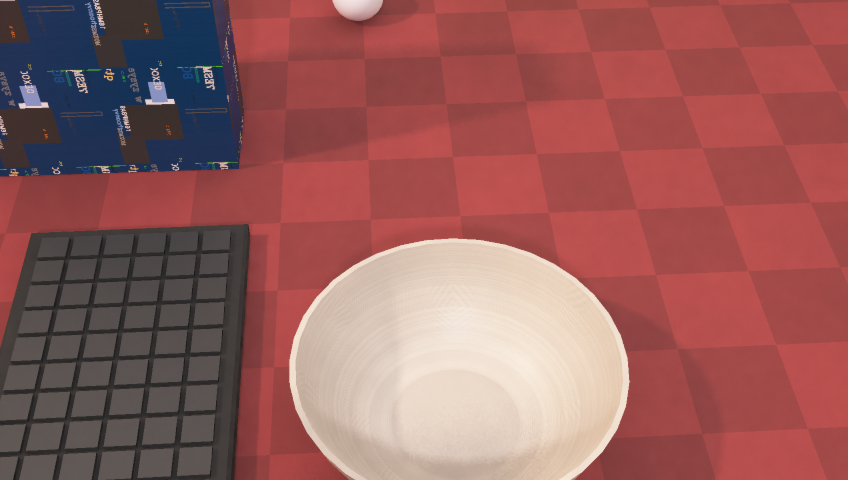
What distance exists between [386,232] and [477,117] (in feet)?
0.42

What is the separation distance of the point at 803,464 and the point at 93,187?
457 mm

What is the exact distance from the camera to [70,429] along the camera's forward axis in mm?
532

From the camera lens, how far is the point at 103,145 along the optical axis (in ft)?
2.21

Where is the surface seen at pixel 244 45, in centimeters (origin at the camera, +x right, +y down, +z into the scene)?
(-13.5, -14.6, 79.1)

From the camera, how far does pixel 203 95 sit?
0.65 m

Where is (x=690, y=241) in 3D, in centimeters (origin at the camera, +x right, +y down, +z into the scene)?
(16.5, 0.1, 65.1)

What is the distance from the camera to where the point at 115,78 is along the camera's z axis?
2.087ft

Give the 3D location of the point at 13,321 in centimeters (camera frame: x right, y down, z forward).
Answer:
(-22.8, 4.5, 58.4)

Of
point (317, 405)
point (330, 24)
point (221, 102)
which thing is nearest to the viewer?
point (317, 405)

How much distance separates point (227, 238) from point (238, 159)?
3.36 inches

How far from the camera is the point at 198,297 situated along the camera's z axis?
0.59 meters

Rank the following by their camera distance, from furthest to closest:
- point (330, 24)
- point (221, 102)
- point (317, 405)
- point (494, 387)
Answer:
point (330, 24), point (221, 102), point (494, 387), point (317, 405)

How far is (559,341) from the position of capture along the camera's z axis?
0.56 meters

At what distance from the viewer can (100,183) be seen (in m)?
0.68

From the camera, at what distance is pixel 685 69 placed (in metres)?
0.77

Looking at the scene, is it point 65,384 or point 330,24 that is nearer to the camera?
point 65,384

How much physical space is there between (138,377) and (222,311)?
5.9 cm

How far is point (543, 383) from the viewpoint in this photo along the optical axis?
1.842 ft

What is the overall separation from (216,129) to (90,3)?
4.39 inches

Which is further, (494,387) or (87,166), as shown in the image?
(87,166)

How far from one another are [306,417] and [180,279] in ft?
0.50

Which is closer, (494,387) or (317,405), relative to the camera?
(317,405)
